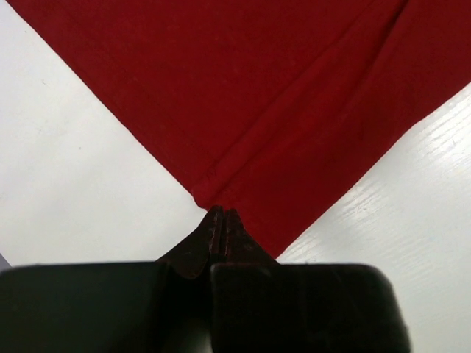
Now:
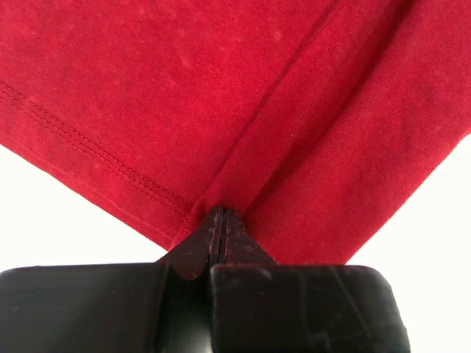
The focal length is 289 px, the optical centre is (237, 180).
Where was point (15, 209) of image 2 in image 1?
[140, 213]
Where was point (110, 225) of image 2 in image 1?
hidden
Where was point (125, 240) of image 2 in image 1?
hidden
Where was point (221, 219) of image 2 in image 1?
on the gripper
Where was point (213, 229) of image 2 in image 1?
on the gripper
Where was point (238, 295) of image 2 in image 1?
on the gripper
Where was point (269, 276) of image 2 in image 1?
on the gripper
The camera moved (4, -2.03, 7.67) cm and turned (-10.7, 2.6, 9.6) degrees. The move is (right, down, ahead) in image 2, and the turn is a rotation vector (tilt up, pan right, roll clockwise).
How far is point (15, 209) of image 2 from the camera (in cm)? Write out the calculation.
In image 1: (140, 213)
Lens distortion: small
Corrected for the turn = (140, 213) rotated by (10.7, -2.6, -9.6) degrees = (129, 176)
Disparity in x = 129 - 15 = 114 px
Pixels from centre = 129 - 237 = -108 px
Depth = (focal length · move right - pixels from centre · move ahead) / disparity = (289 · 4 - (-108) · 7.67) / 114 = (1156 - (-828.36)) / 114 = 1984.36 / 114 = 17.4 cm
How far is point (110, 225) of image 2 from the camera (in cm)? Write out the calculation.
In image 1: hidden, so can't triangulate
Depth ≈ 16.5 cm
